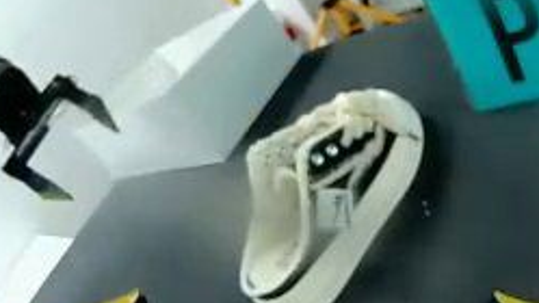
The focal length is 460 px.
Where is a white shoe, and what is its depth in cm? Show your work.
Location: (330, 176)
Opposite edges: (248, 150), (376, 232)
Size in the image = √((376 − 248)² + (232 − 150)²) = 152 px
Physical size ≈ 13.5 cm
Depth = focal length × physical size / size in the image = 460 × 13.5 / 152 = 40.9 cm
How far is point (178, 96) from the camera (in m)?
0.637
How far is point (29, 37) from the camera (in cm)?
152.7
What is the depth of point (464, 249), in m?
0.334
